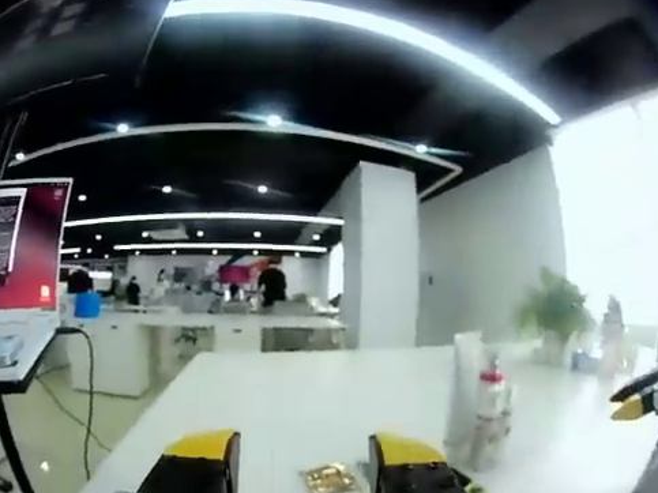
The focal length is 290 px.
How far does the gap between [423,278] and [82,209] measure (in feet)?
19.67

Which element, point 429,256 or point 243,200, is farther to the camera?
point 243,200

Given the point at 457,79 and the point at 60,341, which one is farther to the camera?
the point at 60,341

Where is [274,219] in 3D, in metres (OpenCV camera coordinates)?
(-0.950, -0.482, 5.023)

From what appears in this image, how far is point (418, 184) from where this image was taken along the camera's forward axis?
377.3cm

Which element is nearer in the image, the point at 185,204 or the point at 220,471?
the point at 220,471

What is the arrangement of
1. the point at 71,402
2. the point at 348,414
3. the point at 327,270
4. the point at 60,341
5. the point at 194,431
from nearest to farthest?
the point at 194,431 → the point at 348,414 → the point at 71,402 → the point at 60,341 → the point at 327,270

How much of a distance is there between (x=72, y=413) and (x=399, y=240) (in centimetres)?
352.5

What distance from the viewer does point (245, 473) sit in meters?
0.27

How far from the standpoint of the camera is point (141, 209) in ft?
14.30

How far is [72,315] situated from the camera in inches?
77.82

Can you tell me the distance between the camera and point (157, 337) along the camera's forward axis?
2.60 metres

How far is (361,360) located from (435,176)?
3.06m

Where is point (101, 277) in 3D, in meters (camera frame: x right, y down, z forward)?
(-4.268, 0.363, 4.178)

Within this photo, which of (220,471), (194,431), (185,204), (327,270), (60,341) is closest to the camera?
(220,471)

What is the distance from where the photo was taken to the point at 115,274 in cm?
439.2

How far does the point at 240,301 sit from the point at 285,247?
5.156ft

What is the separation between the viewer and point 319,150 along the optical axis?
3.20 metres

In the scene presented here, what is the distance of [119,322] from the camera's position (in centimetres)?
203.5

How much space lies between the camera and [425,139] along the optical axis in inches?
107.79

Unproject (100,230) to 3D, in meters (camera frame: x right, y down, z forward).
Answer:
(-4.475, -0.557, 4.399)

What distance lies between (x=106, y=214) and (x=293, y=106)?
424.3 cm

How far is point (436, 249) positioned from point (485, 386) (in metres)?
3.52
